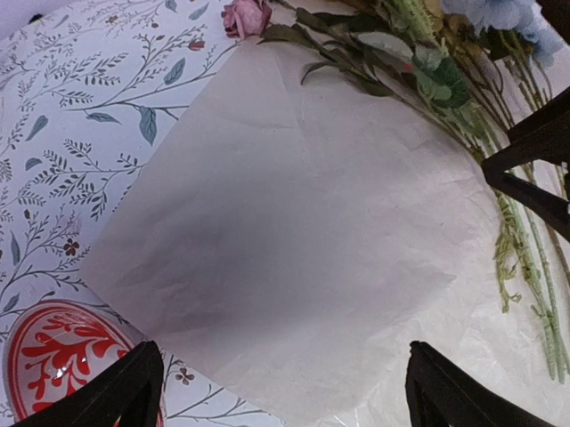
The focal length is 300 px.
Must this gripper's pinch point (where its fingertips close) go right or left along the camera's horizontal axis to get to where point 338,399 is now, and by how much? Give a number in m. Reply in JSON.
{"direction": "right", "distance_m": 0.033}

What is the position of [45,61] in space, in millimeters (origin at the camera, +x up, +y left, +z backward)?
(165, 265, -240)

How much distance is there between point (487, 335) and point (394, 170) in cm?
14.5

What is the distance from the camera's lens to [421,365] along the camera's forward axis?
0.264 feet

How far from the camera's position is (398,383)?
16.2cm

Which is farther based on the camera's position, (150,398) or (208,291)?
(208,291)

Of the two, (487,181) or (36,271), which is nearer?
(487,181)

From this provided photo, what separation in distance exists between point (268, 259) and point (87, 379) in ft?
0.50

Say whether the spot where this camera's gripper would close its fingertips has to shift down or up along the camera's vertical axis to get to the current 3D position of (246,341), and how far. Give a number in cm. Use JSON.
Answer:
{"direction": "down", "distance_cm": 3.0}

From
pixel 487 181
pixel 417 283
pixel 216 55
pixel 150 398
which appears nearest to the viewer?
pixel 150 398

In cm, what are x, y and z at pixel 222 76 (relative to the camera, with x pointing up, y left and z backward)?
(10.8, 4.9, -22.7)

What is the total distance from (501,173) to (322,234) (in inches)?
4.57

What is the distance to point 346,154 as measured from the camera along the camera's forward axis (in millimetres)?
210

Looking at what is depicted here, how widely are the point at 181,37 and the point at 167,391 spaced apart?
0.29 meters

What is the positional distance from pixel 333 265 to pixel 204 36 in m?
0.23

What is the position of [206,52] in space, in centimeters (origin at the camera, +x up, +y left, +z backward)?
(13.7, 6.7, -23.6)

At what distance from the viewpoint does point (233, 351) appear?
17.1 centimetres

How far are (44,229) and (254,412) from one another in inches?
8.32

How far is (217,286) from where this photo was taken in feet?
0.61

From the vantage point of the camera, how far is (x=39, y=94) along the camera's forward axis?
22.8 cm

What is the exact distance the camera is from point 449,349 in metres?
0.17

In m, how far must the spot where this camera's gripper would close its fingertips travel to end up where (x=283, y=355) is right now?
0.08

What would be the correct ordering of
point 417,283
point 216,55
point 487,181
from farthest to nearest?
point 216,55
point 417,283
point 487,181

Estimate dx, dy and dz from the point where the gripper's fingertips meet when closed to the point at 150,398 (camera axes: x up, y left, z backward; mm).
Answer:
(-11, 44, 12)

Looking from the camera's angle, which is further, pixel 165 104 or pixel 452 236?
pixel 165 104

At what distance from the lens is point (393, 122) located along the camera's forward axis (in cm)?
21.9

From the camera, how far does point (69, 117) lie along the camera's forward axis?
0.22 m
